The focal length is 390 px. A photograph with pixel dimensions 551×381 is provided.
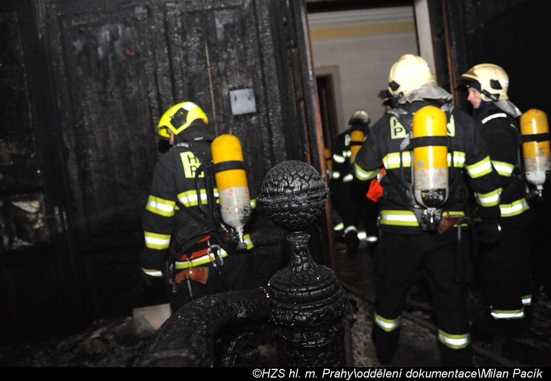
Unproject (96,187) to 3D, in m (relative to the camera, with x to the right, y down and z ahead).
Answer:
(-1.98, -0.03, 4.34)

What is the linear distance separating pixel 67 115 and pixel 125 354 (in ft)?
8.39

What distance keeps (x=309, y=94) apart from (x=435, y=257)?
195cm

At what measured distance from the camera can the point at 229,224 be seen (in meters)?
2.63

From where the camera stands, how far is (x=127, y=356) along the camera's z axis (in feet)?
12.0

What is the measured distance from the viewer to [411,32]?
344 inches

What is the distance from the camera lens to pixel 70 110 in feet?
13.9

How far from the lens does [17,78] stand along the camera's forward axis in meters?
4.08

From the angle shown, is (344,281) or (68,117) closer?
(68,117)

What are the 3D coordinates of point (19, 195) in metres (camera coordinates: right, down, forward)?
(-2.73, 0.05, 4.18)

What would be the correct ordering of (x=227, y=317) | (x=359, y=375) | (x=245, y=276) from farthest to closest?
(x=245, y=276)
(x=359, y=375)
(x=227, y=317)

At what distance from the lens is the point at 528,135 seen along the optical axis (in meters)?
3.22

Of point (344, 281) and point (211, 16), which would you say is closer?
point (211, 16)

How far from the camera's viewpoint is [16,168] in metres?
4.15

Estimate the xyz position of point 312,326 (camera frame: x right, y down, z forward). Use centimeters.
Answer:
(10, 37, 108)

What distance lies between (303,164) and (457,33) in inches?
162

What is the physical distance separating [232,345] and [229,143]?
65.9 inches

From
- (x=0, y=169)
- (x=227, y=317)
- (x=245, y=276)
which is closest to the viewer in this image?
(x=227, y=317)

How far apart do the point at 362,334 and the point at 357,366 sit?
0.59m

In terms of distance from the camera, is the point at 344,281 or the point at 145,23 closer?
the point at 145,23

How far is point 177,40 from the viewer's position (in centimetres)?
422

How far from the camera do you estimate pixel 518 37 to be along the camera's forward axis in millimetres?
3807

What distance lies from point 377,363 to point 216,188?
6.15 ft
